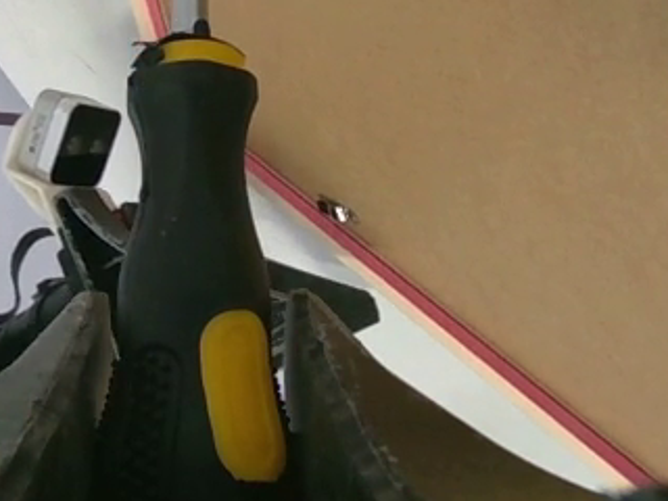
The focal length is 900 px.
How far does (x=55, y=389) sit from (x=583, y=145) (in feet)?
0.579

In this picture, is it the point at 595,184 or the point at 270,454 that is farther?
the point at 595,184

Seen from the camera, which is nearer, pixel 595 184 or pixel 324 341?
pixel 324 341

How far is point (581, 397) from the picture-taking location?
0.331m

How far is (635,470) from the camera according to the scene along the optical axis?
0.334m

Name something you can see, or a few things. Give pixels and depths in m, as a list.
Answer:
- screwdriver (182, 165): 0.135 m

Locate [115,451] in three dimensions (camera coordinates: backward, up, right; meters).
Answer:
(-0.114, -0.026, -0.028)

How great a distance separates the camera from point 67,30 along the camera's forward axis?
0.545 metres

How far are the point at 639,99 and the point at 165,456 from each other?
5.92 inches

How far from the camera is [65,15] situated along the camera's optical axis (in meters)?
0.533

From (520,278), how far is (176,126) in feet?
0.630

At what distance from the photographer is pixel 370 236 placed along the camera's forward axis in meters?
0.377

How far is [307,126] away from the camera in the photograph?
0.358 m

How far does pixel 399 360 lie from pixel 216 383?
0.363 m

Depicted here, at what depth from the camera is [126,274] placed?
131 mm

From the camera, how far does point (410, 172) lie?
1.047ft

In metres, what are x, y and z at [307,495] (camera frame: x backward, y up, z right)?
(-0.118, -0.031, -0.004)

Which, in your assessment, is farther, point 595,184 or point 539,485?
point 595,184
